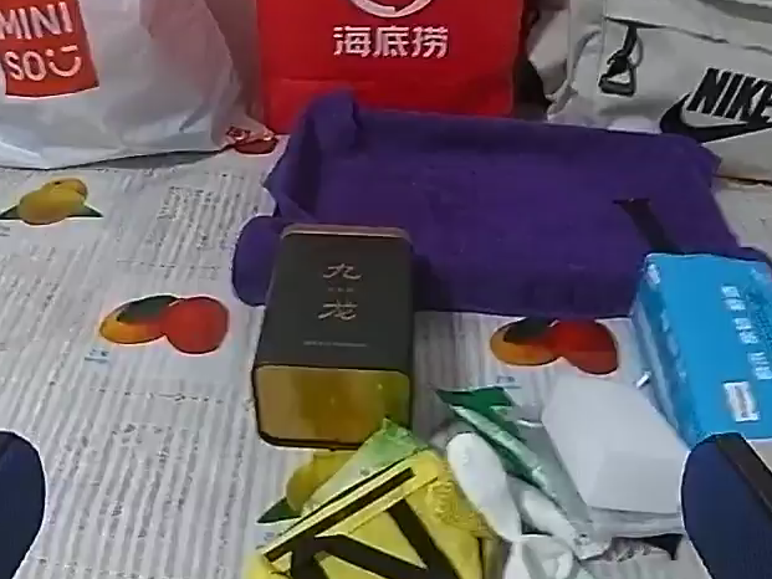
A curtain drawn across the picture starting from the left side would cover which first, the blue tissue pack or the white sponge block at (609, 439)? Return JSON. -> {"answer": "the white sponge block"}
A person faces the camera. To push the blue tissue pack toward the white sponge block at (609, 439), which way should they slide it, their left or right? Return JSON. -> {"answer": "right"}
